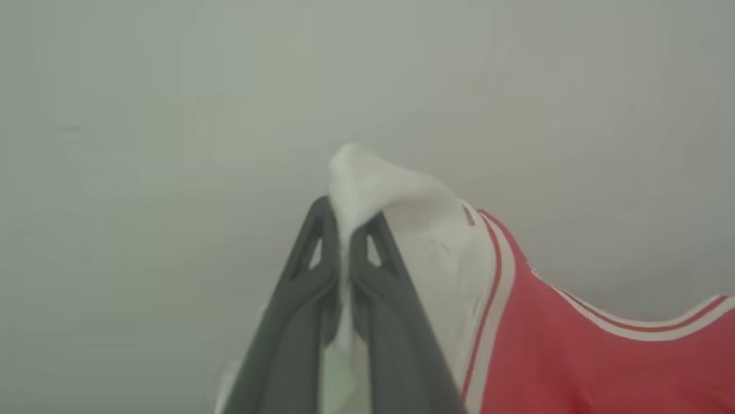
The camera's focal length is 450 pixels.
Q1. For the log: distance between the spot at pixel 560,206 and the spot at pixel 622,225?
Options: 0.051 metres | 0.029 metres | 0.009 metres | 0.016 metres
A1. 0.051 metres

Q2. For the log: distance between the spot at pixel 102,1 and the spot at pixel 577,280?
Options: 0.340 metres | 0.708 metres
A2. 0.340 metres

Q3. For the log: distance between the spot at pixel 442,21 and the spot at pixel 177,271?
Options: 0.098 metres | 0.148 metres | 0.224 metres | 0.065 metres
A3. 0.224 metres

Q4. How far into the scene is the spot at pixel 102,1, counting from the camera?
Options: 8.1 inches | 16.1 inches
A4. 8.1 inches

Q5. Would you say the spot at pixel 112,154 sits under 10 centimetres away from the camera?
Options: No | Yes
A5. No

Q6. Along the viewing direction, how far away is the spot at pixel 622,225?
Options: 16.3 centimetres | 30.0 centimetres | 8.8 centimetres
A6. 30.0 centimetres

